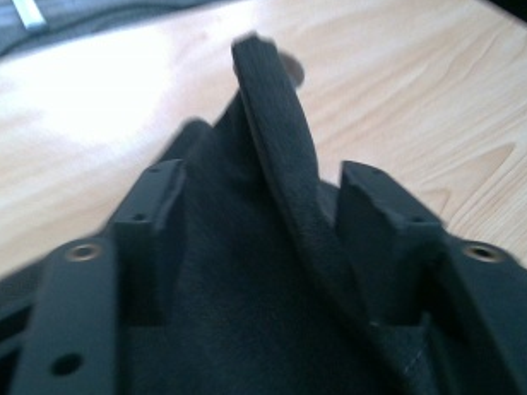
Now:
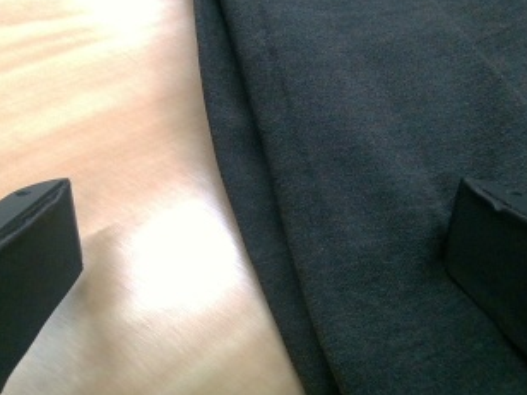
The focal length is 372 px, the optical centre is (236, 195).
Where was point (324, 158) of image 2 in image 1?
out of view
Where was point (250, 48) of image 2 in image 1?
out of view
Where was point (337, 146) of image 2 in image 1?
out of view
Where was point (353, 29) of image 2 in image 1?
out of view
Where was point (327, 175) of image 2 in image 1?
out of view
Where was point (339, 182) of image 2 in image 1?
out of view
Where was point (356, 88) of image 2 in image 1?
out of view
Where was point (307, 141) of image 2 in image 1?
out of view
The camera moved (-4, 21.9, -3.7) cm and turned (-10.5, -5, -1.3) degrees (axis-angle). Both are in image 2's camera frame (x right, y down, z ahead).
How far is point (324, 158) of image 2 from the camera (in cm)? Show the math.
In image 1: out of view, so can't triangulate
Estimated depth ≈ 13.9 cm
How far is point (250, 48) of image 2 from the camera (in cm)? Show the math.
In image 1: out of view, so can't triangulate
Estimated depth ≈ 16.0 cm
